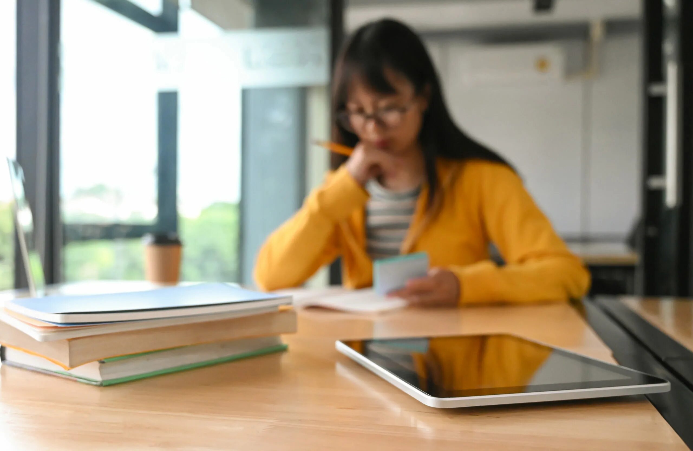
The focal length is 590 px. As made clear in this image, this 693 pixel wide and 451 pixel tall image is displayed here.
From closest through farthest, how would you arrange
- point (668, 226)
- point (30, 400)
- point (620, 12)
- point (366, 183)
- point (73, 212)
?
point (30, 400)
point (366, 183)
point (73, 212)
point (668, 226)
point (620, 12)

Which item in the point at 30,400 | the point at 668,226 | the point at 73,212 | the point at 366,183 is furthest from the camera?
the point at 668,226

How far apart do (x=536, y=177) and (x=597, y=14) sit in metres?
1.22

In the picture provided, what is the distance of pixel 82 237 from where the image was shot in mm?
2039

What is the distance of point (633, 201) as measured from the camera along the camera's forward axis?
4.41 m

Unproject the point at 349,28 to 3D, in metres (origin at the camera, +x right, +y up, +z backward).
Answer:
(0.02, 1.51, -4.54)

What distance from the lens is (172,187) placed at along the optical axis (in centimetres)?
220

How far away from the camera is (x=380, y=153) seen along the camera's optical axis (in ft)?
4.44

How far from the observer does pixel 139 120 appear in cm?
210

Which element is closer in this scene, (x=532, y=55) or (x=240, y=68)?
(x=240, y=68)

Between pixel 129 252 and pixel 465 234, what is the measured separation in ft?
4.13

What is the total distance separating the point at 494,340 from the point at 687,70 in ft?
7.21

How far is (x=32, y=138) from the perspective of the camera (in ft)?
6.29

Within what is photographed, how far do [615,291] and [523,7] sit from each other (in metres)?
2.18

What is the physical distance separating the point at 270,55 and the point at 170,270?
3.93 ft

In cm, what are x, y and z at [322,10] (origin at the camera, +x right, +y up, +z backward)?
(-10, 85, -232)

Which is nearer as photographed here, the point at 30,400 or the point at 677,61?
the point at 30,400

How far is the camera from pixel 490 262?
1173 millimetres

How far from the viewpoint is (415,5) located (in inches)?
162

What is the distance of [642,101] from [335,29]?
1355 mm

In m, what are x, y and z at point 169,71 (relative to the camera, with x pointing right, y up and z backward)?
(-0.65, 0.56, -2.15)

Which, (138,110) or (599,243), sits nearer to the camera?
(138,110)

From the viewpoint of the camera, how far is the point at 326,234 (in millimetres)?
1416
